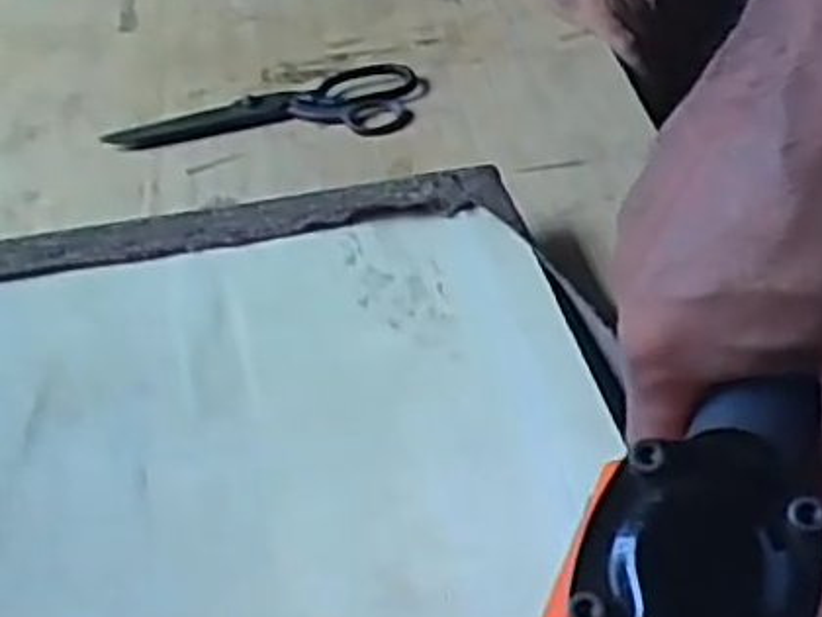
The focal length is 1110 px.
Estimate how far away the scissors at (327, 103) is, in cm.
68.8
